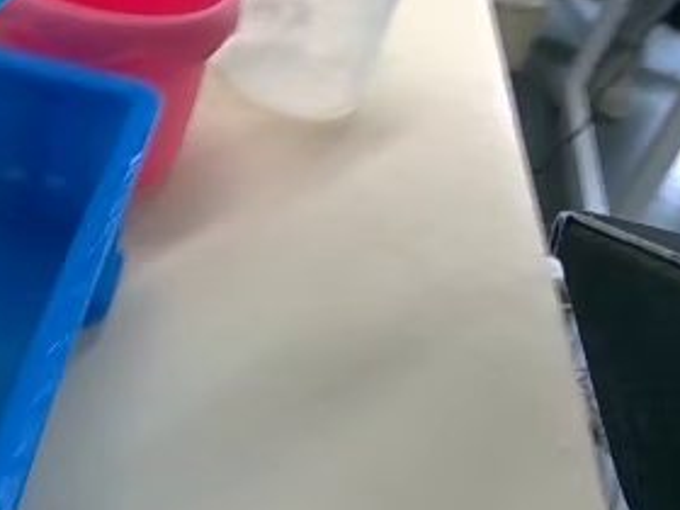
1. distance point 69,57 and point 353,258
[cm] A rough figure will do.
14
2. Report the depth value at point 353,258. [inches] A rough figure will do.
15
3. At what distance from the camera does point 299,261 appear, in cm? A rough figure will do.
38
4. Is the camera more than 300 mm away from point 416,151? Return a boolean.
true
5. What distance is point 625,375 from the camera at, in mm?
95
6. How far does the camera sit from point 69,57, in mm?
309
